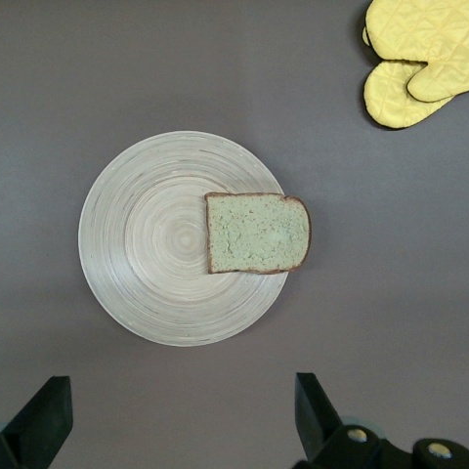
Question: How far does the plate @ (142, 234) sit to either side of the jaws? Roughly is fine. Write numbers in words.
Answer: left by nine centimetres

Question: Please tell me how far I should go up or down in the gripper's frame to center on the bread. Roughly is fine. Write numbers in words.
Answer: up by four centimetres

Question: How far above or below the gripper's pointing line is the plate in the wrist camera image? Roughly is fine. Write numbers in words.
Answer: up by three centimetres

Question: Quick check: fingertips to the bread, along the approach axis, how far? Roughly is fine. Write numbers in words.
Answer: thirty-six centimetres

